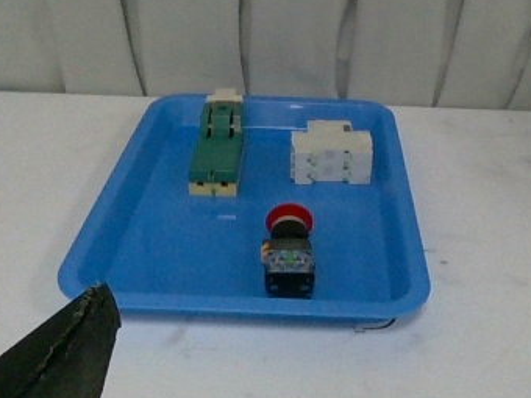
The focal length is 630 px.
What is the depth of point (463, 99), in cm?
73.4
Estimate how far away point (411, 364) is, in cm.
41.7
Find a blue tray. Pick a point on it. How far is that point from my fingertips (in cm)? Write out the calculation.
Where the fingertips would meet: pixel (357, 293), depth ~ 10.2 cm
Blue tray: pixel (164, 248), depth ~ 50.8 cm
Forward = object depth - fingertip depth = 50.8 - 10.2 = 40.6 cm
Right of the fingertips ~ -12.1 cm
Down from the fingertips ~ 5.0 cm
Straight-line distance = sqrt(forward**2 + right**2 + down**2) = sqrt(40.6**2 + (-12.1)**2 + 5.0**2) = 42.7 cm
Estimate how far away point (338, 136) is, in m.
0.598
